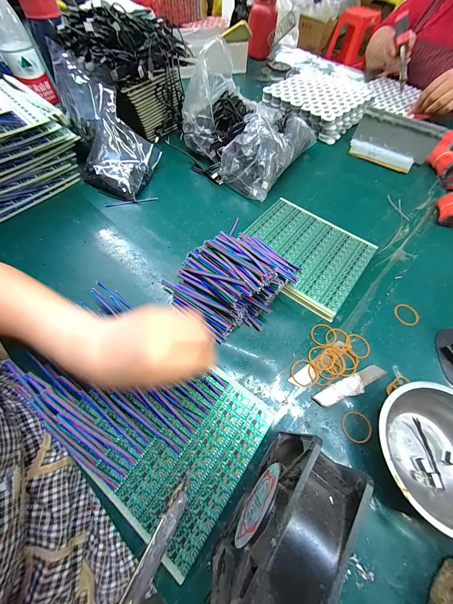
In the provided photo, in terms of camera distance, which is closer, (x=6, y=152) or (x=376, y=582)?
(x=376, y=582)

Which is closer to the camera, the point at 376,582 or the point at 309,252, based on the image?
the point at 376,582

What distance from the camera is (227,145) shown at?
42.6 centimetres

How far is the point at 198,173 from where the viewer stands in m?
0.48

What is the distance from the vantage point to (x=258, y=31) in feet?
2.32

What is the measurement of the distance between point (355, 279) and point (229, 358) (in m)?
0.23

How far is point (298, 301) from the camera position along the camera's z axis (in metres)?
0.33

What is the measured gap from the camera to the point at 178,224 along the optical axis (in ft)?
1.35

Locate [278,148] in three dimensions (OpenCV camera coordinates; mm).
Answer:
(95, -281, 408)

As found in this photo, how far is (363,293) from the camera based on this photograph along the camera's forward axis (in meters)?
0.34

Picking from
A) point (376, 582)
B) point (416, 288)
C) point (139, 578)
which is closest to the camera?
point (139, 578)

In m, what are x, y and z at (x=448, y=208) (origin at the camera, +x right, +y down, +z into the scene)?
(0.406, -0.171, 0.408)

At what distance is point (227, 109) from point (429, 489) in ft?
2.27

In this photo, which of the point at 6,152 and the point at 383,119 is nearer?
the point at 6,152

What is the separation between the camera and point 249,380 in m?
0.28

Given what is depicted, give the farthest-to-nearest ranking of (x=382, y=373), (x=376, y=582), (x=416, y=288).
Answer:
(x=416, y=288) > (x=382, y=373) > (x=376, y=582)

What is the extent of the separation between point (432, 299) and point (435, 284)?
1.24 inches

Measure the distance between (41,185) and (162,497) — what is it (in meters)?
0.54

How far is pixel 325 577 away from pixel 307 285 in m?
0.29

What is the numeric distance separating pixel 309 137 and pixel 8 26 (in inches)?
25.57

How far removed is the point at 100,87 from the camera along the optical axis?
407 mm

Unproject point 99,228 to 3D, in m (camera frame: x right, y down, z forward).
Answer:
(-0.227, -0.131, 0.399)

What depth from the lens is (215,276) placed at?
0.30 meters
